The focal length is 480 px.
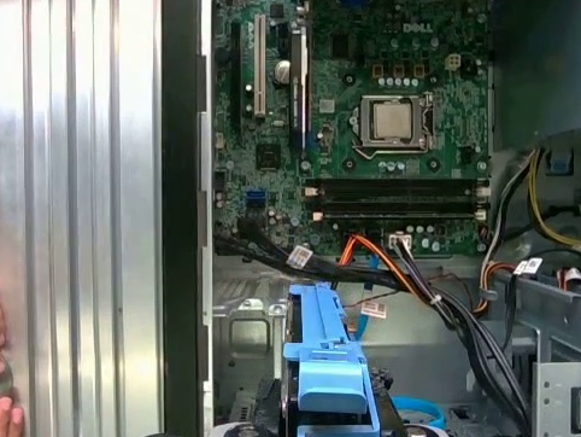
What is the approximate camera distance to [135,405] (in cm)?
44.3

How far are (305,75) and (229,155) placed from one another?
10.6 cm

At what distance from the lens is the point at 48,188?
1.433ft

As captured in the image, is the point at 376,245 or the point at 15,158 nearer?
the point at 376,245

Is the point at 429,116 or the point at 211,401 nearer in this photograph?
the point at 211,401

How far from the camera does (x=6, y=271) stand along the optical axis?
0.439m

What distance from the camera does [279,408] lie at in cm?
13.7

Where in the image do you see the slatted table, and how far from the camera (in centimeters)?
[65,158], 43.6 centimeters

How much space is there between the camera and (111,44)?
1.420ft

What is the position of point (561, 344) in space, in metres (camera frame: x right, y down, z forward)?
(0.178, 0.083, 0.311)

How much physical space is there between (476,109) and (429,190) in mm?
84

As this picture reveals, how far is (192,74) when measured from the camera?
0.864ft

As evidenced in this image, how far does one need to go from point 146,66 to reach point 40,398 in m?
0.322

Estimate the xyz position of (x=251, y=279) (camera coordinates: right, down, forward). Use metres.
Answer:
(-0.033, 0.052, 0.411)

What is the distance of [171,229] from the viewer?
0.866 feet

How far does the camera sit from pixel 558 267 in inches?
16.75

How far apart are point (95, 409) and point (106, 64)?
1.045 ft

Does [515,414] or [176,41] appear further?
[515,414]
